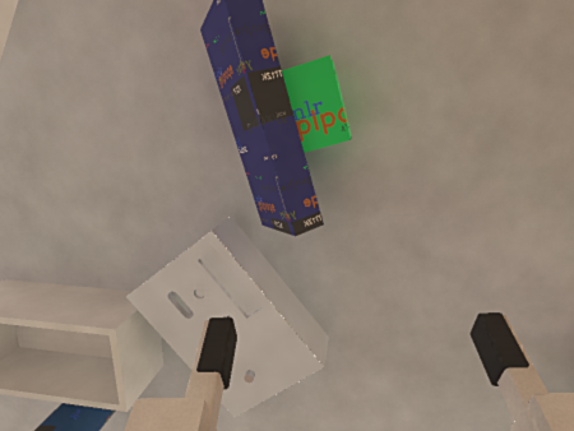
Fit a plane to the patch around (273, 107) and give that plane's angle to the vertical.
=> 55°
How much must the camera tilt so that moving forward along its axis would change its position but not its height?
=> 71°
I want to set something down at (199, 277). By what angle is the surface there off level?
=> 1°
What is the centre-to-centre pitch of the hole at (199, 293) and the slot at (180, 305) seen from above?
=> 2.4 cm
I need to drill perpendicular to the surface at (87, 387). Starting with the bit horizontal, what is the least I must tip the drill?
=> 0°
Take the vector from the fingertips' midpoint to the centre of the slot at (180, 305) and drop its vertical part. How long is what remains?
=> 19.1 cm
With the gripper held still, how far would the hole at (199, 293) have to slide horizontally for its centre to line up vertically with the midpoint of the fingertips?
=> 16.7 cm
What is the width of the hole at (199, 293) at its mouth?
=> 1.1 cm
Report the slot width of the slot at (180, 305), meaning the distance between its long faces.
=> 1.1 cm
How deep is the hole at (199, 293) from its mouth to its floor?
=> 0.4 cm
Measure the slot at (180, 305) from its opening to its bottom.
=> 0.7 cm
